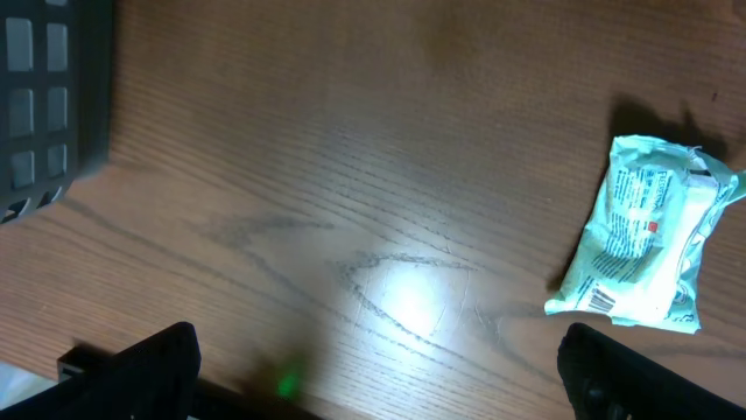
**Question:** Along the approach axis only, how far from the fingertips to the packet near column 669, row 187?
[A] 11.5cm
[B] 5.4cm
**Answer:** A

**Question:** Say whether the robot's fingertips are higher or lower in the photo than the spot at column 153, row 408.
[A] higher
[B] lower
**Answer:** A

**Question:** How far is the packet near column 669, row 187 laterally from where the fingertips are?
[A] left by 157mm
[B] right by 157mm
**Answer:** B

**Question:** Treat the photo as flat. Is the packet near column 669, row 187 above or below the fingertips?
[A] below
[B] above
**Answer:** B

